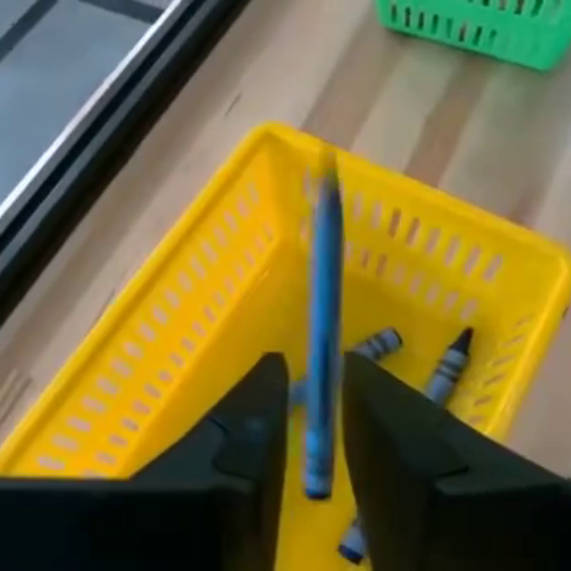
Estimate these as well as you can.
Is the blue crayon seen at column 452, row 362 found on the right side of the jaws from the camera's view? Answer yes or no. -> Yes.
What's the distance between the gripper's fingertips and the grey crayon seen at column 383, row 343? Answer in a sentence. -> The gap is 0.090 m.
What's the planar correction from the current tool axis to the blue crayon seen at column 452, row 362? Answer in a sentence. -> Move the gripper 0.055 m to the right and 0.033 m down.
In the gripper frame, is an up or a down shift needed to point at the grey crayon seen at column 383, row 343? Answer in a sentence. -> In the gripper's own frame, pointing straight at the grey crayon seen at column 383, row 343 requires the gripper to move down.
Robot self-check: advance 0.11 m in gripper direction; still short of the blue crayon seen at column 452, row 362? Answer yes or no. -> No.
